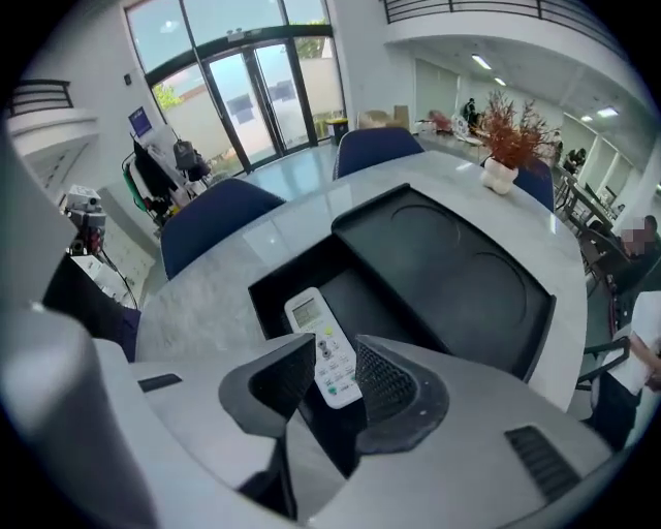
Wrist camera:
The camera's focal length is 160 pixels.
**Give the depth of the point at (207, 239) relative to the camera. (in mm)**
355 mm

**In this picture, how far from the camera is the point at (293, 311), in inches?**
7.4 in

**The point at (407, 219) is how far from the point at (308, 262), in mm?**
150 mm

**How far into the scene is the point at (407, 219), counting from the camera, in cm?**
20.5 cm

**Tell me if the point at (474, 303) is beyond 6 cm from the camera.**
Yes

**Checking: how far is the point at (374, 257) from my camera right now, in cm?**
17.5 cm

